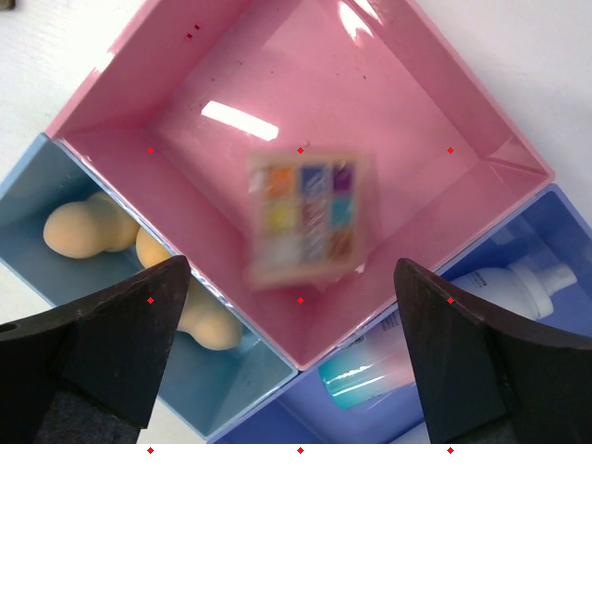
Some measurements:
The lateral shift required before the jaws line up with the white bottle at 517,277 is 0.126 m right.
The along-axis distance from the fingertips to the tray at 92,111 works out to 0.062 m.
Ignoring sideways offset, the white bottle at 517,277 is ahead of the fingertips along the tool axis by 0.025 m.
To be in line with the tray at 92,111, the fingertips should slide 0.092 m left.
